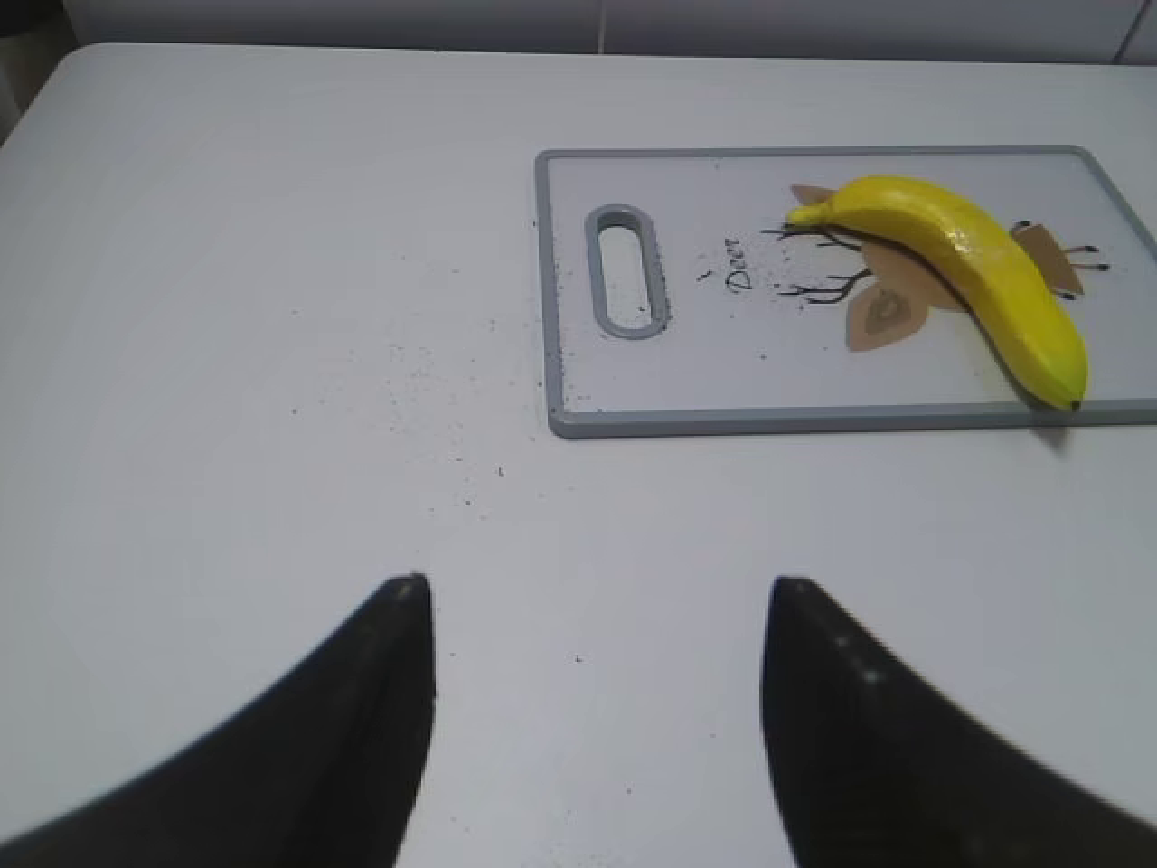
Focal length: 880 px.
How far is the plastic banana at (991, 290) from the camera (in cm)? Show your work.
Physical size ~ 16.2 cm
Edges: (844, 186), (1086, 358)
Size in pixels = sqrt((1086 - 844)**2 + (358 - 186)**2) = 297 px
Depth = focal length * physical size / size in pixels = 880 * 16.2 / 297 = 48.0 cm
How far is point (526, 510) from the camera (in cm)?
40.2
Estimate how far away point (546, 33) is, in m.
0.68
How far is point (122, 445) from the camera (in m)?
0.41
